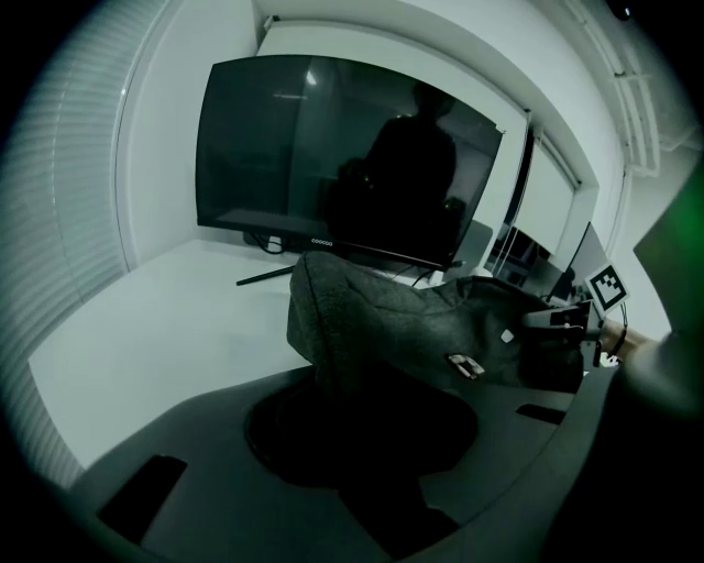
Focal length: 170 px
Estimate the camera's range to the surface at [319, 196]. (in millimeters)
285 mm

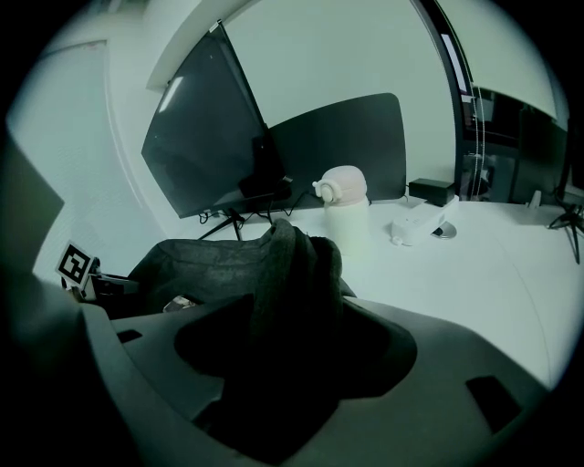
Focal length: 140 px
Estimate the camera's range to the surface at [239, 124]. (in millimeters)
191 mm

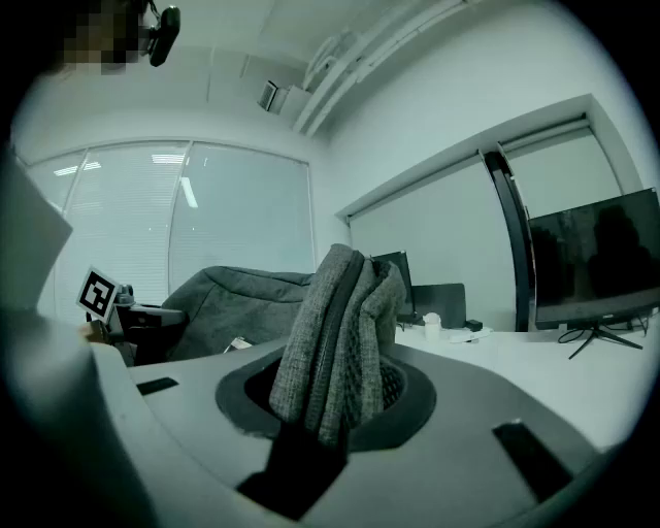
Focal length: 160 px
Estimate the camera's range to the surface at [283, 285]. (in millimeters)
271 mm

